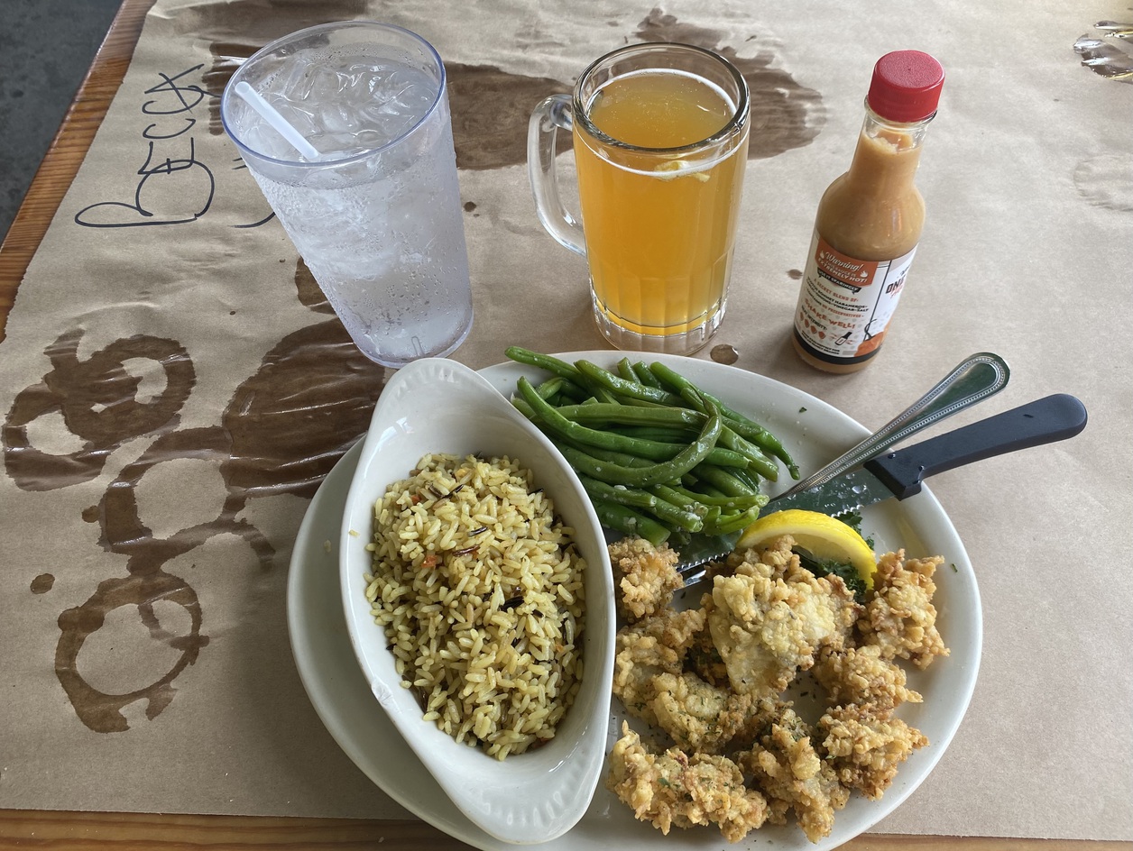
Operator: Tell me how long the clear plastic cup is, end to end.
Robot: 6.2 inches
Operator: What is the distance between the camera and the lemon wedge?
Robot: 16.9 inches
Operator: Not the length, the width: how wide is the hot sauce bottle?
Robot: 1.7 inches
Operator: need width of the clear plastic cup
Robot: 3.4 inches
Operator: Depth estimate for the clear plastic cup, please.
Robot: 17.1 inches
